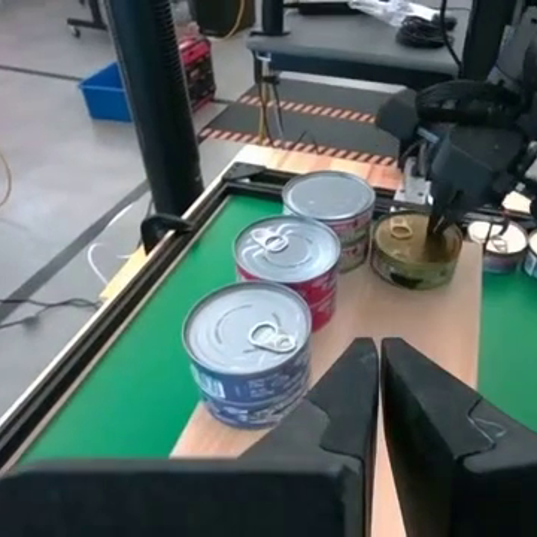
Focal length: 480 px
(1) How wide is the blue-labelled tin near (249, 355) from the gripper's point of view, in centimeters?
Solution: 7.7 centimeters
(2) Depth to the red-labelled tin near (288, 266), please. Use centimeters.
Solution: 37.4 centimeters
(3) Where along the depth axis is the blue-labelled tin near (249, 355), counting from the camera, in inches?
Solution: 11.9 inches
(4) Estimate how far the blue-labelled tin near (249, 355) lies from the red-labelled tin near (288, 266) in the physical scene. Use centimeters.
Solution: 9.2 centimeters
